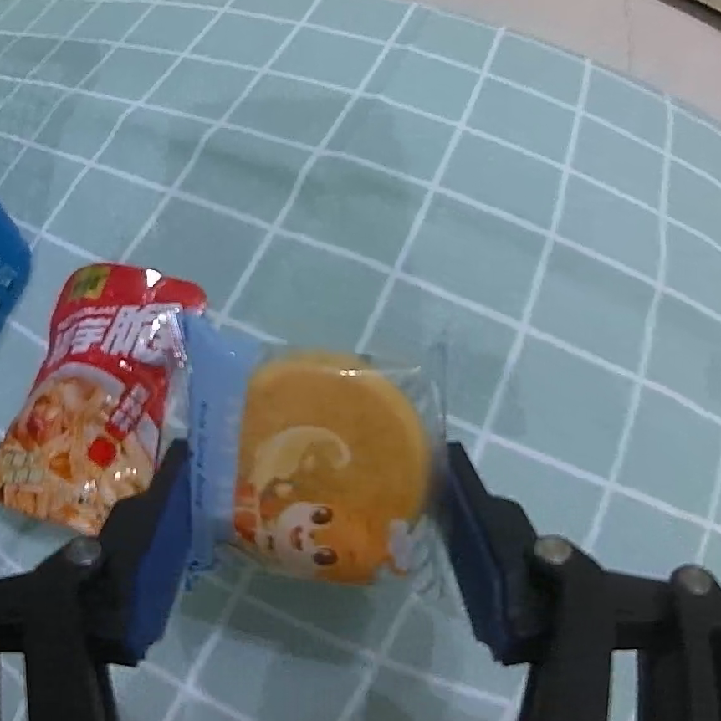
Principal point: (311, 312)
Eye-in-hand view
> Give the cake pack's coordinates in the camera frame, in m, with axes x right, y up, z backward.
[0.000, -0.028, -0.097]
